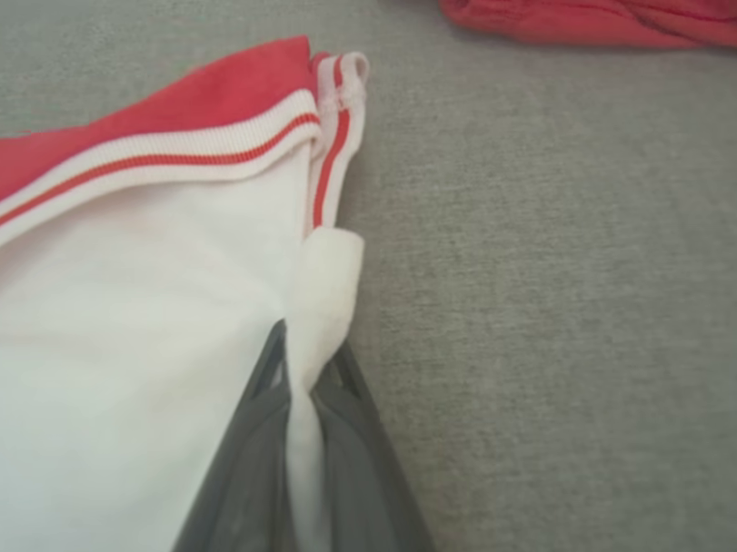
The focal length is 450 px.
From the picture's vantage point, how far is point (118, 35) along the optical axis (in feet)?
0.59

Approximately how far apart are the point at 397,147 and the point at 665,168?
0.08 meters

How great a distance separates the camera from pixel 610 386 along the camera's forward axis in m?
0.10

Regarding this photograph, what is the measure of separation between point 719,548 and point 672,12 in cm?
16.6

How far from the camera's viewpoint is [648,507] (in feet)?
0.29

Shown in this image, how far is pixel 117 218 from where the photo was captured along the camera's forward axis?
0.377 ft

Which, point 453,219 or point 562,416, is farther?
point 453,219

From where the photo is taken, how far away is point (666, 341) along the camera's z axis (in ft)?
0.36

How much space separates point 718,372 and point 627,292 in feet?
0.09

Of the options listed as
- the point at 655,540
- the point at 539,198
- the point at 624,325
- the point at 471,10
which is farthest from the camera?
the point at 471,10

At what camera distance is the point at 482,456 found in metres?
0.09

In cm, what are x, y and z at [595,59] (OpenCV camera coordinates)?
(7.7, -7.4, 16.6)

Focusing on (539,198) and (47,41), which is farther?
(47,41)

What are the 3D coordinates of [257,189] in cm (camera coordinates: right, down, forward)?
(-3.0, -2.3, 11.8)

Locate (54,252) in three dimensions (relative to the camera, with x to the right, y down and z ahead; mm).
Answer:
(-83, -7, 110)

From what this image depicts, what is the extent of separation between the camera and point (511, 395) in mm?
100

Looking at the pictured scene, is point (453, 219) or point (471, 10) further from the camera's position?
point (471, 10)

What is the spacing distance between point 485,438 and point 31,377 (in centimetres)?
10.5

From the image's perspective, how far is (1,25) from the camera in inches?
7.52

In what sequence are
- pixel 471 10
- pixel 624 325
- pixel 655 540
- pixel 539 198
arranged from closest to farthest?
pixel 655 540, pixel 624 325, pixel 539 198, pixel 471 10

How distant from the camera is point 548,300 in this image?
0.11 m

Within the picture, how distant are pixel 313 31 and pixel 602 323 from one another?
14.5cm

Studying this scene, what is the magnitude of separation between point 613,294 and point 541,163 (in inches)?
1.76
